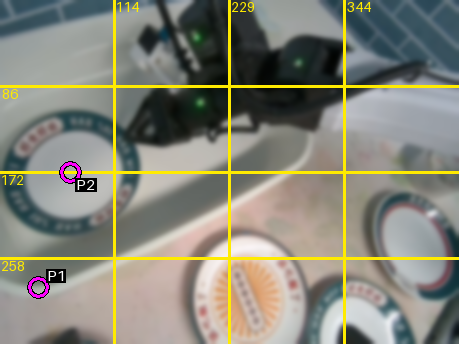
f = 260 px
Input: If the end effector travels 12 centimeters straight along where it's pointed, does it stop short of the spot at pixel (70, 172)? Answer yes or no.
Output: Yes
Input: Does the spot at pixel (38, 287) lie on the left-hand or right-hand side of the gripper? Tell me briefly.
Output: Left.
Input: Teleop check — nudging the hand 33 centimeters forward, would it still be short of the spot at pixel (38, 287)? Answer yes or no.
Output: No
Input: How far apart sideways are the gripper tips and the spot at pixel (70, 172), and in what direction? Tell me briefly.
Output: Estimate: 20.0 centimeters left.
